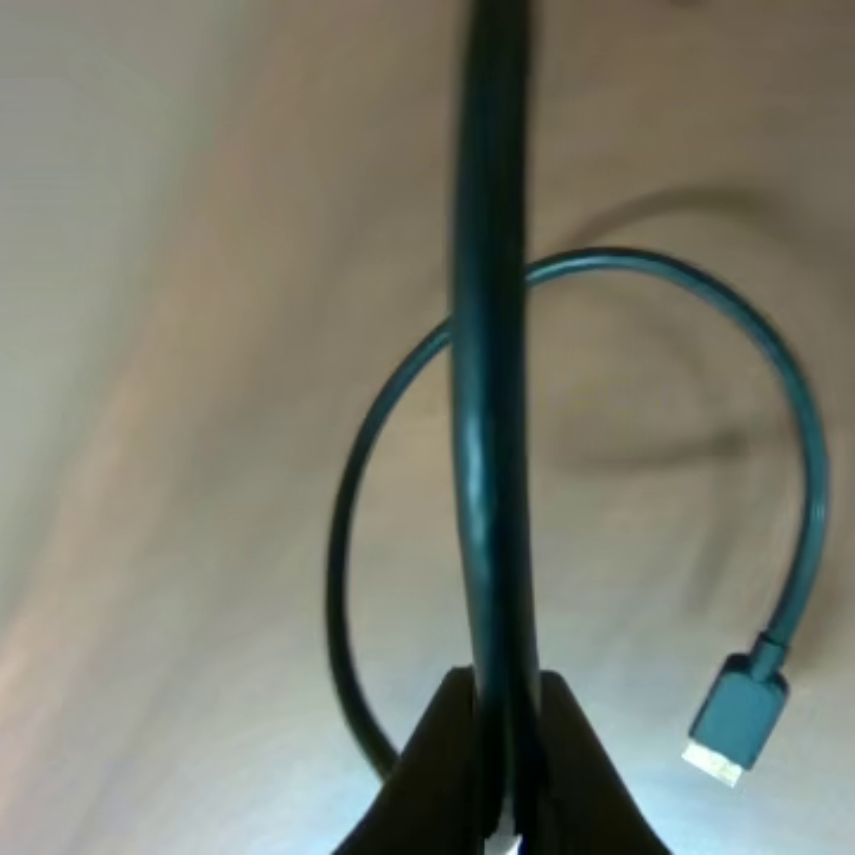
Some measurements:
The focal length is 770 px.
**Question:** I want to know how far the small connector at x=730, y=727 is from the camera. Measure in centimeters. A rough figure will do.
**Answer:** 19 cm

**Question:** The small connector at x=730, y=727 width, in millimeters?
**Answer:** 16 mm

